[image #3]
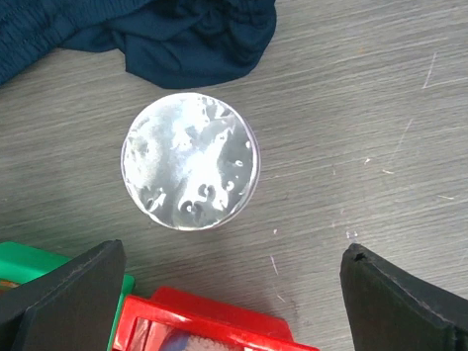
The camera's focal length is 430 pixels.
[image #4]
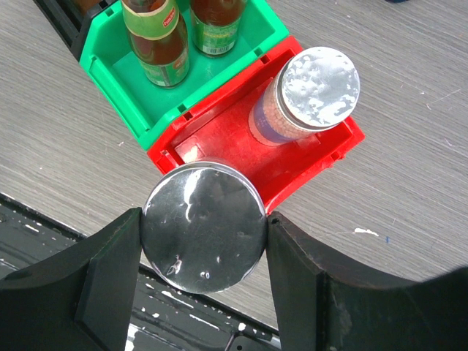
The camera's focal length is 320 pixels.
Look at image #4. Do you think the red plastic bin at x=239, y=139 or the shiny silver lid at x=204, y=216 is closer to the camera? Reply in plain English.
The shiny silver lid is closer to the camera.
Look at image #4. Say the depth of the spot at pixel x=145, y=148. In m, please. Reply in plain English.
Depth: 0.332 m.
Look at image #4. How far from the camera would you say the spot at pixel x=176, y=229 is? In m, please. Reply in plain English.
Somewhere near 0.134 m.
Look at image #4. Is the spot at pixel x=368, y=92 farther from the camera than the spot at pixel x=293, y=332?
yes
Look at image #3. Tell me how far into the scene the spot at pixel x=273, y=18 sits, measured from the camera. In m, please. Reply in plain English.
It's roughly 0.293 m from the lens.
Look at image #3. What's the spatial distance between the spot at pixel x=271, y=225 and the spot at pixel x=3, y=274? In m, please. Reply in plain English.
Best guess: 0.181 m.
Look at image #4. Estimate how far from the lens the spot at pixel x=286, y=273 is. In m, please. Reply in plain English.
Close to 0.112 m.
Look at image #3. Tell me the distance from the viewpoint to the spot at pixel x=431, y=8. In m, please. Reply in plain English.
The depth is 0.324 m.
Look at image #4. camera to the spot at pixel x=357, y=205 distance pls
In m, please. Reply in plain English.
0.386 m, roughly.
